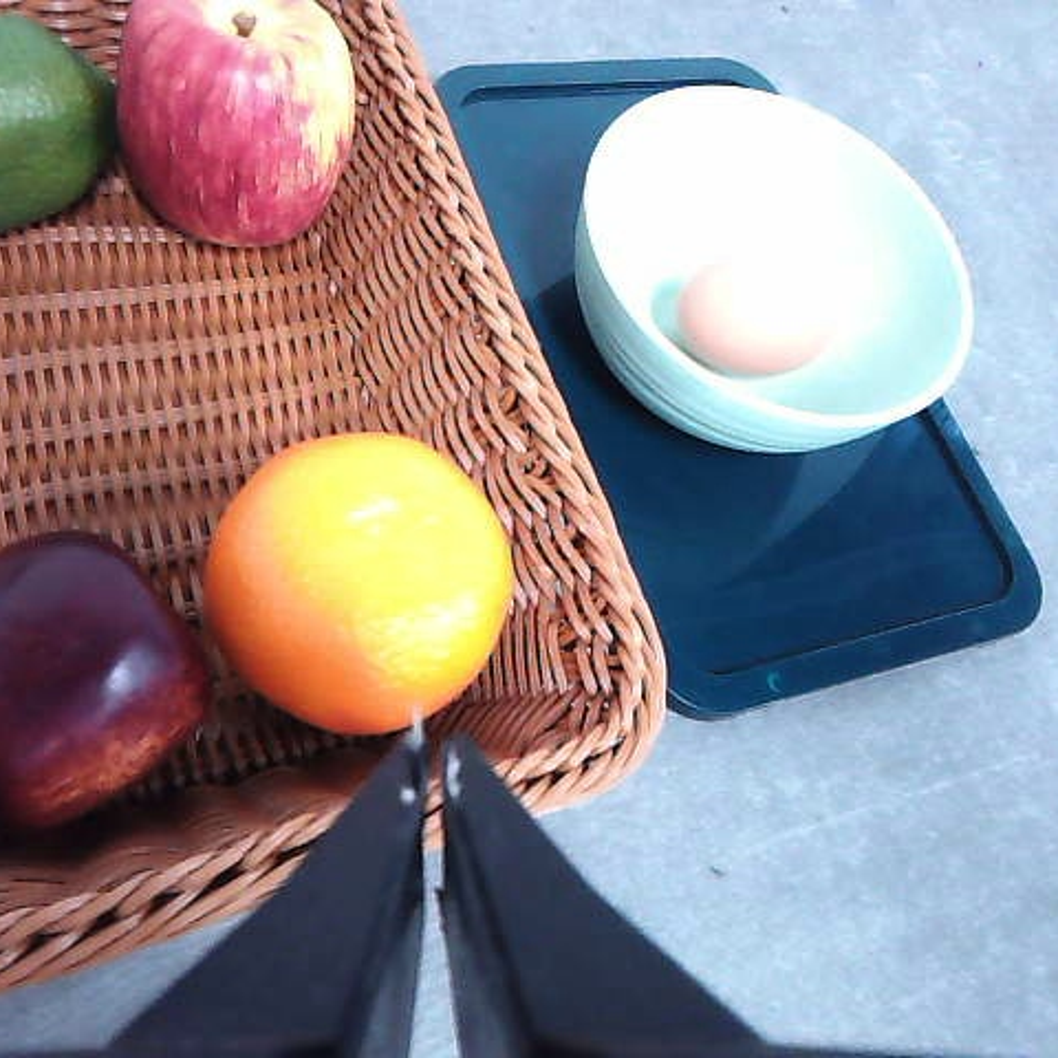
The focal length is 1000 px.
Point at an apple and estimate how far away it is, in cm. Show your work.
Position in the image: (234, 89)
Opposite edges: (120, 123), (353, 123)
Apparent span = 353 − 120 = 233 px
Actual span ≈ 6.8 cm
Depth = focal length × actual span ÷ apparent span = 1000 × 6.8 ÷ 233 = 29.2 cm
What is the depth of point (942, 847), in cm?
31.8
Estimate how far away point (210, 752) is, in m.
0.26
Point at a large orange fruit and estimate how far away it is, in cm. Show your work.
Position in the image: (358, 574)
Opposite edges: (253, 476), (463, 686)
Apparent span = √((463 − 253)² + (686 − 476)²) = 297 px
Actual span ≈ 7.3 cm
Depth = focal length × actual span ÷ apparent span = 1000 × 7.3 ÷ 297 = 24.6 cm
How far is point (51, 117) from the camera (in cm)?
28.5
